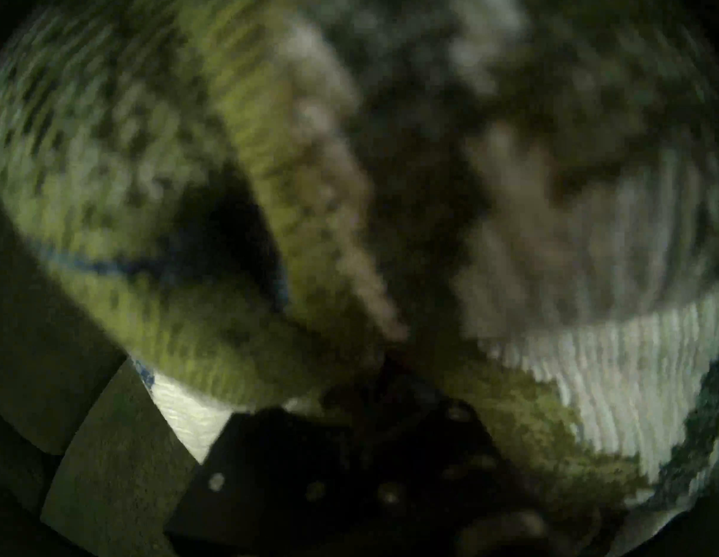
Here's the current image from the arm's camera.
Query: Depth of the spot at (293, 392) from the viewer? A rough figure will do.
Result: roughly 82 mm
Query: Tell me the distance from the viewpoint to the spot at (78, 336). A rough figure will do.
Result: roughly 302 mm
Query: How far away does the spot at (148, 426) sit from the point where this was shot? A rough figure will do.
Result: roughly 208 mm
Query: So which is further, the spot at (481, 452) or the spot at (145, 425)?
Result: the spot at (145, 425)
